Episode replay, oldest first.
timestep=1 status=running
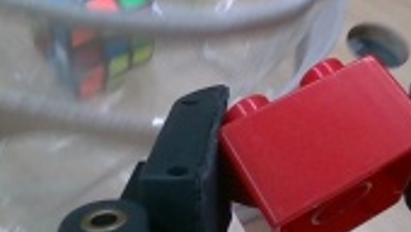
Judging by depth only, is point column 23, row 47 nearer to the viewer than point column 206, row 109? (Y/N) N
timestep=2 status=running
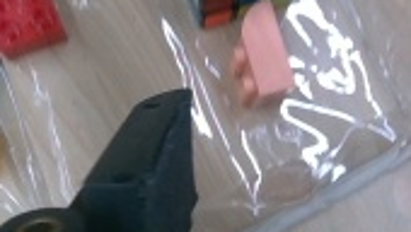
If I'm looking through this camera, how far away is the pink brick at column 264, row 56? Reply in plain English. Its depth is about 0.253 m.
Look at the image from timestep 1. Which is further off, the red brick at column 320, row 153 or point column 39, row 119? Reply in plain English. Point column 39, row 119 is further away.
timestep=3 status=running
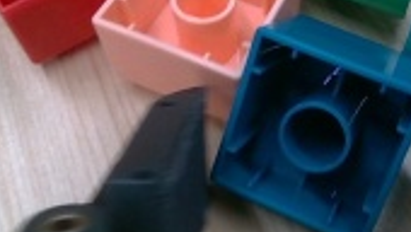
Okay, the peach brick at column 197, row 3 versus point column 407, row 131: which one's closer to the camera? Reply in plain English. That would be point column 407, row 131.
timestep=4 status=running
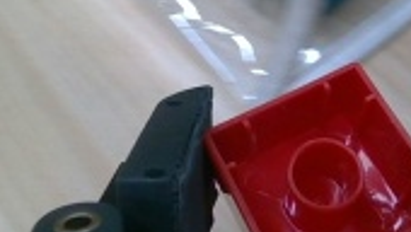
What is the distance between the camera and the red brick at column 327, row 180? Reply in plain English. I'd estimate 0.093 m.
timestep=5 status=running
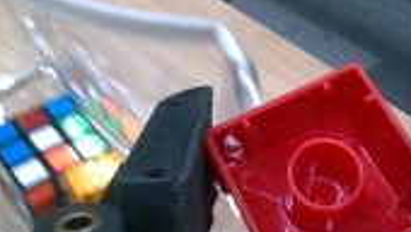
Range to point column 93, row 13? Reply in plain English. Depth: 0.195 m.
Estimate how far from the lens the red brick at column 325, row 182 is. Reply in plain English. Close to 0.094 m.
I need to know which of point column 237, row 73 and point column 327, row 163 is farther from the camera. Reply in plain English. The farther one is point column 237, row 73.
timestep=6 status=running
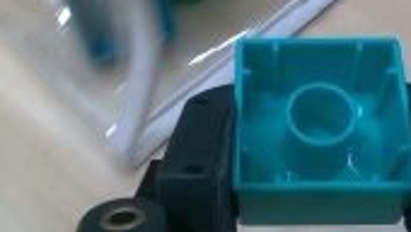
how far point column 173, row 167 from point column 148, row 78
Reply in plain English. The distance is about 0.074 m.
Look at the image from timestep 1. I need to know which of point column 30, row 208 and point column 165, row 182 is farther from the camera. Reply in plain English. Point column 30, row 208, I'd say.
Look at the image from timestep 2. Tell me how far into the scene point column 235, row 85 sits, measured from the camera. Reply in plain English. I'd estimate 0.282 m.
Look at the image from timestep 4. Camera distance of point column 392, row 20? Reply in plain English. 0.193 m or so.
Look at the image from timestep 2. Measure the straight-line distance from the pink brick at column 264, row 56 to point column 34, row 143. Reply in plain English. The distance is about 0.120 m.
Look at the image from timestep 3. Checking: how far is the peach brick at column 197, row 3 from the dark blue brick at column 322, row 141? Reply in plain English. 0.040 m
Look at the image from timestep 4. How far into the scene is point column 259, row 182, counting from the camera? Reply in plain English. The camera is 0.095 m from point column 259, row 182.
